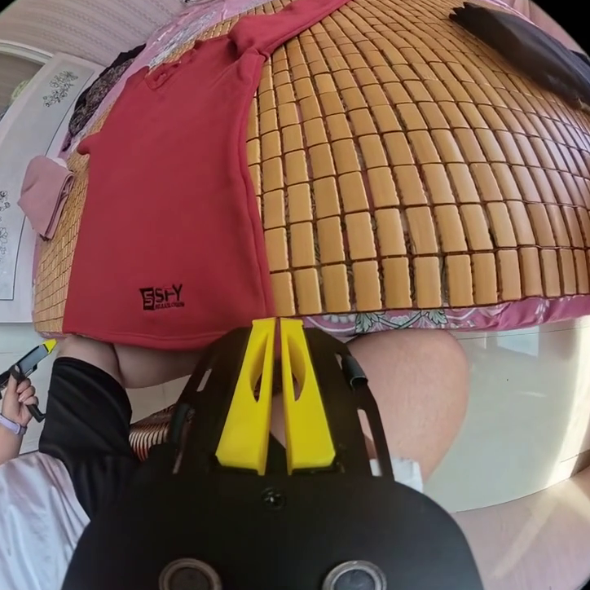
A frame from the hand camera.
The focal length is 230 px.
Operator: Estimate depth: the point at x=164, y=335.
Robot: 238 millimeters
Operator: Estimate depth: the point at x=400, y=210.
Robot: 165 millimeters
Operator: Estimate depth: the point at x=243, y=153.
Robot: 213 millimeters
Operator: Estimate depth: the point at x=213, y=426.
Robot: 60 millimeters
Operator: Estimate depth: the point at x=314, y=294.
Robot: 184 millimeters
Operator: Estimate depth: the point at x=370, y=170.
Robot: 175 millimeters
